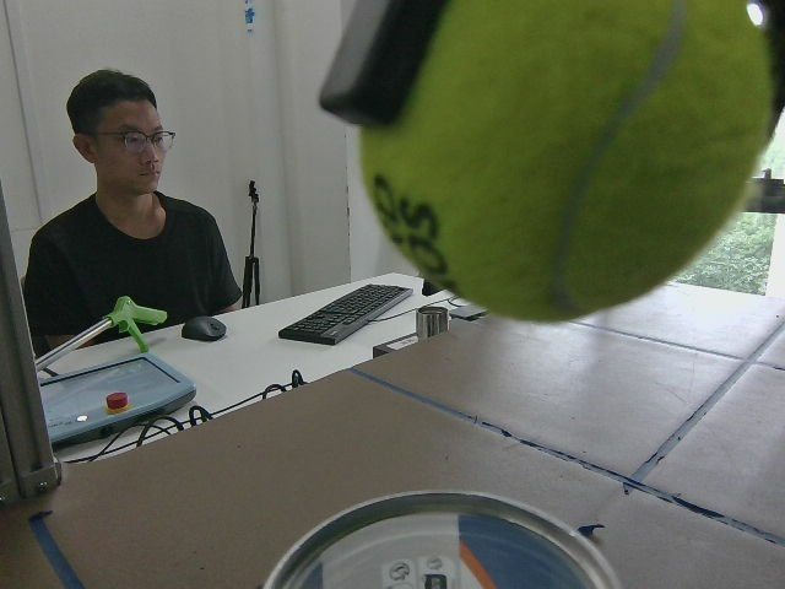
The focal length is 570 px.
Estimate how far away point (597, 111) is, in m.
0.100
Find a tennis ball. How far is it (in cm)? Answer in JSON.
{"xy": [573, 144], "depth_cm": 10.3}
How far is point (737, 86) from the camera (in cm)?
10.2
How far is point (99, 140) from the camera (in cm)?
120.1
